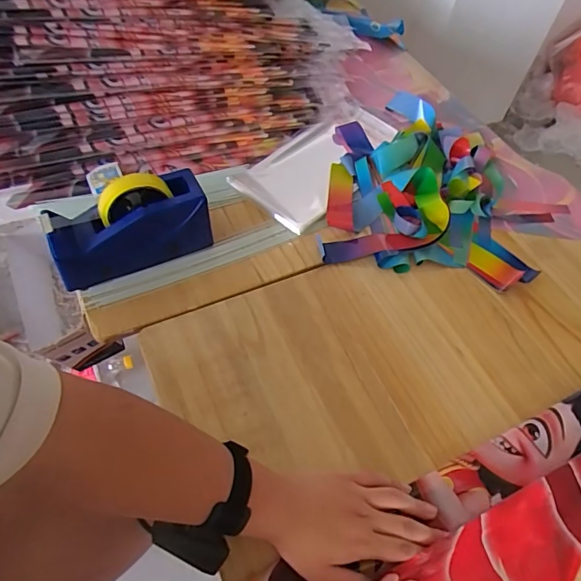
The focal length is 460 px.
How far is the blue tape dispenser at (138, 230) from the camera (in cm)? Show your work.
Endpoints: (50, 254), (208, 204)
Actual size ≈ 21.6 cm
Size in the image = √((208 - 50)² + (254 - 204)²) = 166 px
Distance = focal length · actual size / size in the image = 460 · 21.6 / 166 = 59.9 cm
